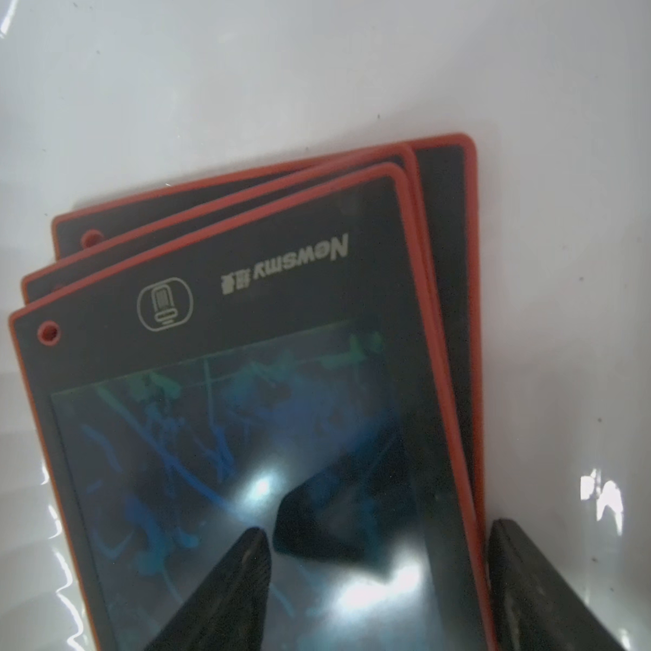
(1) What direction, left or right, puts the gripper in line with the tablet at (x=237, y=369)?
Solution: left
(2) How far vertically does the tablet at (x=237, y=369) sit from the gripper's forward line, in the gripper's own frame, in centimetres? No need to be exact.
Solution: That's 4 centimeters up, gripper frame.
